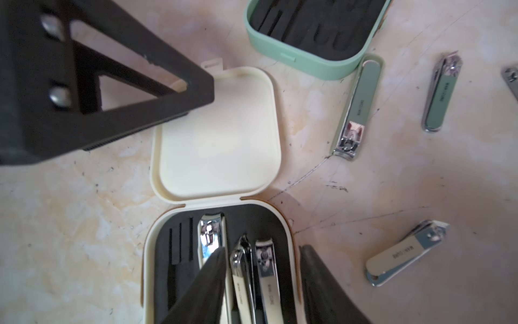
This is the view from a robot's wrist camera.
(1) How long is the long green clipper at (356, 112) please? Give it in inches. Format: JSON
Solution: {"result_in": 3.4}
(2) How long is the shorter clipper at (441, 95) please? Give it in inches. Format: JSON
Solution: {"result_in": 2.6}
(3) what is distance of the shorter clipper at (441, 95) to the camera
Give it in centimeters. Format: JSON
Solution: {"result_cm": 13.8}
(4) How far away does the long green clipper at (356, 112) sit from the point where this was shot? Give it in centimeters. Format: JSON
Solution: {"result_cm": 13.8}
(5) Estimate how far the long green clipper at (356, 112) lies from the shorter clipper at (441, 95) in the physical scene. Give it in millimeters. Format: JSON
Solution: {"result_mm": 66}
